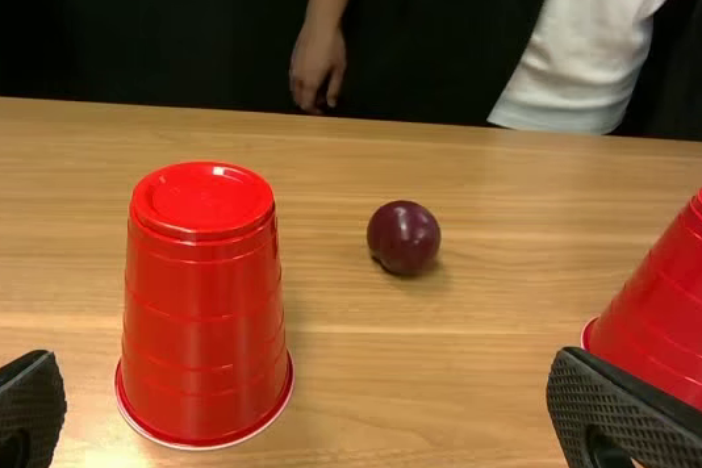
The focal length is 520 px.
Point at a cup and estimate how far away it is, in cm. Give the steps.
Location: (204, 376)
Edges: (204, 162), (204, 448)
Apparent span = 448 - 162 = 286 px
Physical span ≈ 13.6 cm
Distance = focal length · physical span / apparent span = 520 · 13.6 / 286 = 24.7 cm
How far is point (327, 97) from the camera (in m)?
0.68
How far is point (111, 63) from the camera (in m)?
0.68
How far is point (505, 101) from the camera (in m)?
0.68
